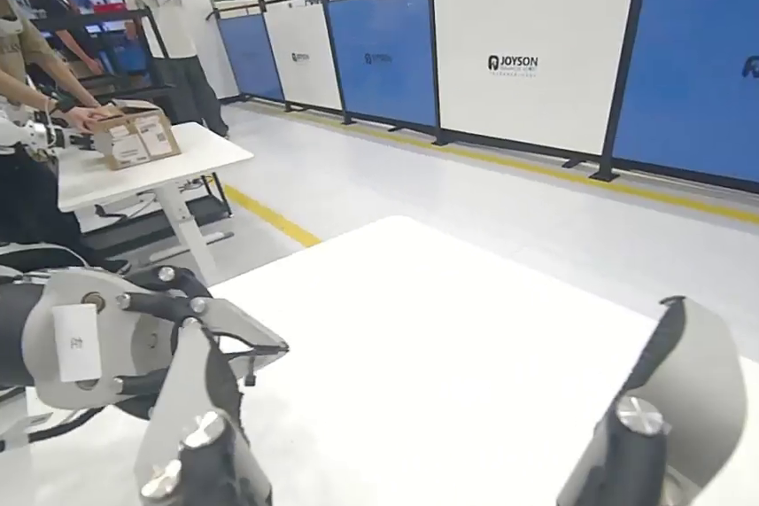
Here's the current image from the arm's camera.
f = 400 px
**Question:** Ignore everything else; how wide is the white label near 75,322? [centimetres]
**Answer:** 2.2

**Question:** please estimate depth for the white label near 75,322
[centimetres]
**Answer:** 21.0

**Question:** Please, the length of the white label near 75,322? [centimetres]
**Answer:** 4.1

